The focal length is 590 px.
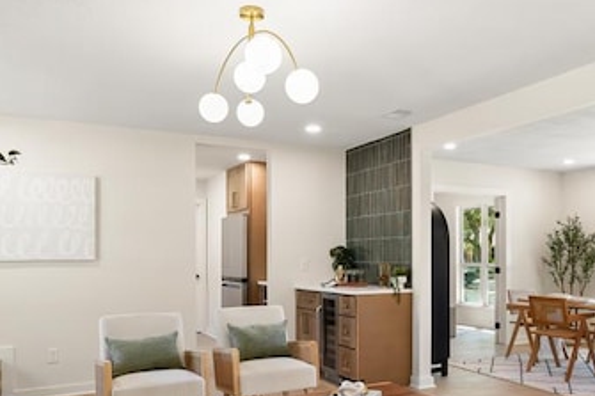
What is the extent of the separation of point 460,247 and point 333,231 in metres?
3.59

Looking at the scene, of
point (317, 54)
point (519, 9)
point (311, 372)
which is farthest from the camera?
point (311, 372)

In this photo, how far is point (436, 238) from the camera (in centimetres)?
612

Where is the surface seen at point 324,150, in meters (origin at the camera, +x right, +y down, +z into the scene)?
(0.32, -0.53, 6.53)

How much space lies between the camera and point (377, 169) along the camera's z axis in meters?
5.95

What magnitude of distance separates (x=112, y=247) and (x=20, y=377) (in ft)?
4.22

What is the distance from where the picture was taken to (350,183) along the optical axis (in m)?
6.47

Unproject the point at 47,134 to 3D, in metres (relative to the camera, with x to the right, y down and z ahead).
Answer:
(-2.14, -0.55, 5.42)

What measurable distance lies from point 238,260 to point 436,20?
15.9 feet

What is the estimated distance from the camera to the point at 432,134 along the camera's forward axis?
5183 millimetres

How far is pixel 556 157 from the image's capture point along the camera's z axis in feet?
22.9

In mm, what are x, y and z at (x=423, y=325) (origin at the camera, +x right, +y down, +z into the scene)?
(1170, 1178, 5265)

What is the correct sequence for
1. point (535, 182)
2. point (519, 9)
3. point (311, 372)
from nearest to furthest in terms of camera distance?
point (519, 9)
point (311, 372)
point (535, 182)

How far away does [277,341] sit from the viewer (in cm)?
448

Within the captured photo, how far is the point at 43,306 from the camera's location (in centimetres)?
531

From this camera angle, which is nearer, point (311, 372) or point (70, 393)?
point (311, 372)

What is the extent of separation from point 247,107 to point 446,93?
5.84 feet

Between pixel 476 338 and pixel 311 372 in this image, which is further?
pixel 476 338

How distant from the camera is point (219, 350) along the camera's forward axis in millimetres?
4182

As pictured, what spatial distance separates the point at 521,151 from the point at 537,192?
5.48 feet

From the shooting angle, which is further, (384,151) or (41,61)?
(384,151)

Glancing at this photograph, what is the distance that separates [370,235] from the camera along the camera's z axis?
20.0ft

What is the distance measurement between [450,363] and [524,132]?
2.65 m
